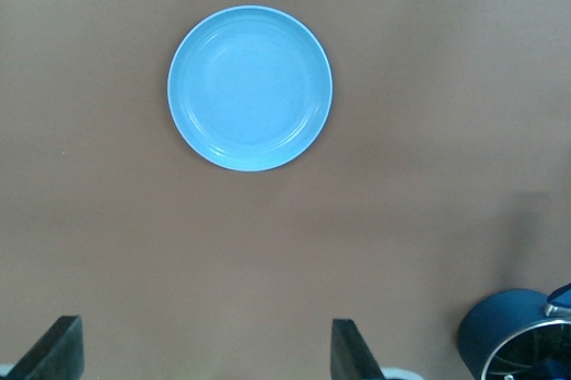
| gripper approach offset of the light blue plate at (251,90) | 38.3 centimetres |
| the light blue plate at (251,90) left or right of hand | right |
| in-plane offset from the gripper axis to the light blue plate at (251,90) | right: 2.9 centimetres / up: 12.3 centimetres |
